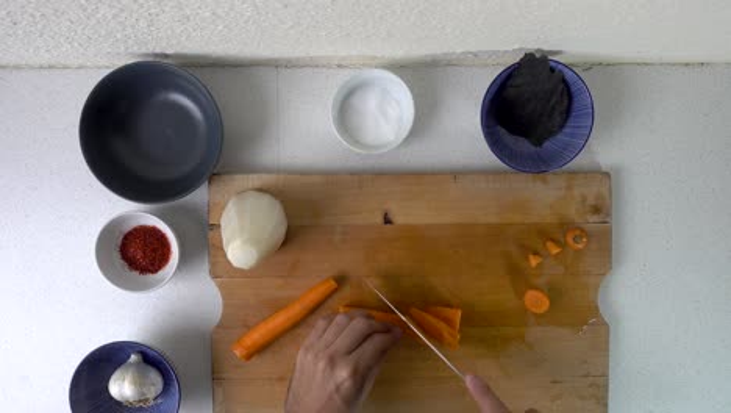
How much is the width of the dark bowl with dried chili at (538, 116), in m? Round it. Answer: Somewhere near 0.13 m.
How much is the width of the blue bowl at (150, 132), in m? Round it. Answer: Somewhere near 0.17 m.
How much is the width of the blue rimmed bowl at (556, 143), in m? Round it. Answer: Somewhere near 0.13 m.
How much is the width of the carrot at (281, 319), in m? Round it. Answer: Somewhere near 0.02 m.
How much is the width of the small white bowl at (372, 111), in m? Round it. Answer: Somewhere near 0.09 m.
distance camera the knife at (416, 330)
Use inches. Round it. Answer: 33 in or so.
